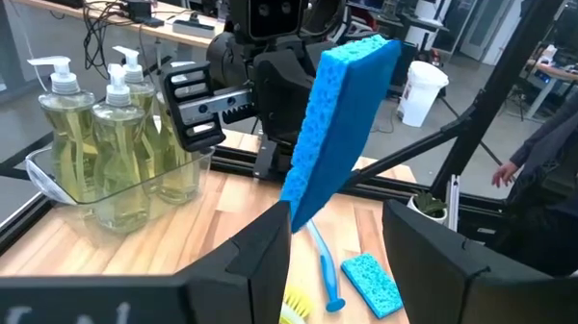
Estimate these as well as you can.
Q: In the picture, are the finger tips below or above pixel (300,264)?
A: Above.
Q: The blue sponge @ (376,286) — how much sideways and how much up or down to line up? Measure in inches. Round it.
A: Right: 4in; down: 12in.
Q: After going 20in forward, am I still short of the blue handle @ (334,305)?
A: No.
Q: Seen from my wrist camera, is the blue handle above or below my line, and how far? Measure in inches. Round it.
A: Down: 12in.
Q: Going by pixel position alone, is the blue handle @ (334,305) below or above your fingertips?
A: Below.
